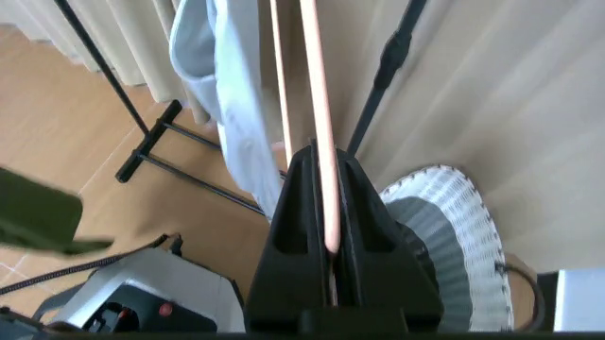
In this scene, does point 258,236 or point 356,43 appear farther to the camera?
point 258,236

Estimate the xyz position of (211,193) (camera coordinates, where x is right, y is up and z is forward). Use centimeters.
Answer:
(-32.6, -8.3, 111.2)

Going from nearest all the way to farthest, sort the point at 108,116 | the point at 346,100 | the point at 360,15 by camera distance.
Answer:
the point at 360,15 < the point at 346,100 < the point at 108,116

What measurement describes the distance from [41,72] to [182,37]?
1.344 metres

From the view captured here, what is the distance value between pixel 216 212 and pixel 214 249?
0.131m

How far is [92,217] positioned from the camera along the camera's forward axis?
1064 mm

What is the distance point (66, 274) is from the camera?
0.927 meters

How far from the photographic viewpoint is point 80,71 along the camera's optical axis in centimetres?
125.4

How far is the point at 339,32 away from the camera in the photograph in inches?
26.16

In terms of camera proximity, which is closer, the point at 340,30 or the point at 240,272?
the point at 340,30

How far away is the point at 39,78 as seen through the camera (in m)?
1.238

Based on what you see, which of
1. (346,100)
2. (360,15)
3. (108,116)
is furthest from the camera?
(108,116)

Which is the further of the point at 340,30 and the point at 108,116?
the point at 108,116

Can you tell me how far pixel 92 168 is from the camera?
44.43 inches

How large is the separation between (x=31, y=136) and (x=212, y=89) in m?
1.202

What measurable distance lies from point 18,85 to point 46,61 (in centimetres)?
14.2

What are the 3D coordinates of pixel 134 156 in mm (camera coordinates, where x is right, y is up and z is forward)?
(-619, 52, 1134)

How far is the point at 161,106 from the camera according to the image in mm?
1225

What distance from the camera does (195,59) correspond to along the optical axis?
1.155 ft

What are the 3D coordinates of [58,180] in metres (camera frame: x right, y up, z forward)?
(-0.889, -0.039, 1.108)

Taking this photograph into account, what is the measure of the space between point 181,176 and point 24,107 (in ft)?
2.339

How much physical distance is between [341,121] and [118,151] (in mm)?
847

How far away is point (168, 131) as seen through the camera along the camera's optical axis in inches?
46.94
